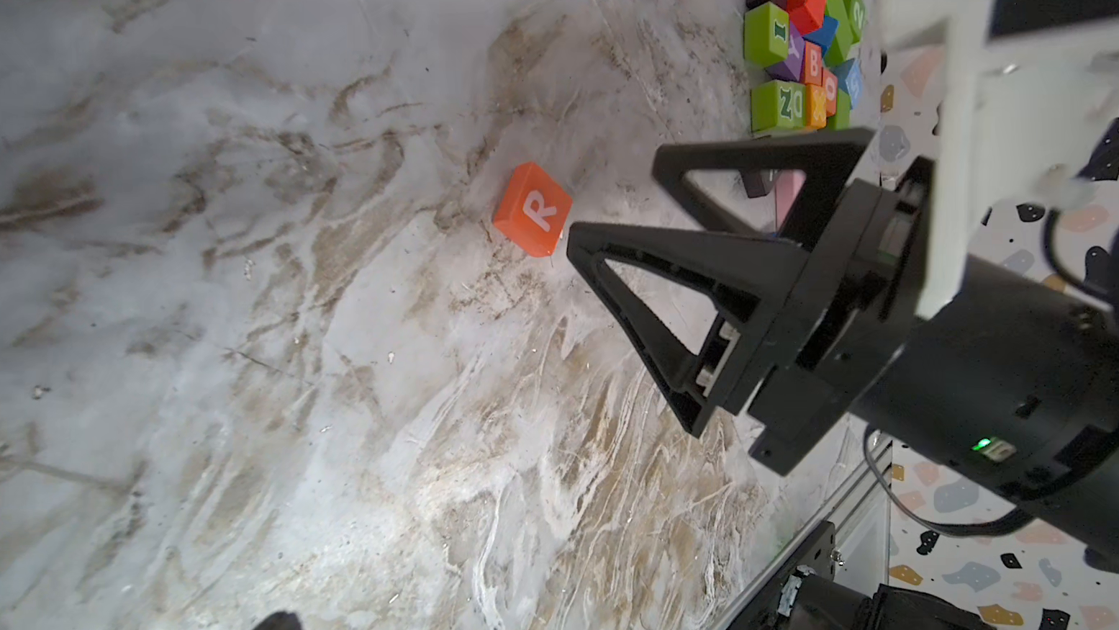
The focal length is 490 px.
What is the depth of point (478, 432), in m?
0.233
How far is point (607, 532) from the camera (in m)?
0.298
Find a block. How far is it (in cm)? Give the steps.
Pixel: (532, 214)
Opposite edges: (518, 246), (550, 176)
Span in the image = √((550 − 518)² + (246 − 176)²) = 77 px
True span ≈ 3.5 cm
Depth = focal length × true span / span in the image = 490 × 3.5 / 77 = 22.3 cm
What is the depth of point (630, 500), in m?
0.309
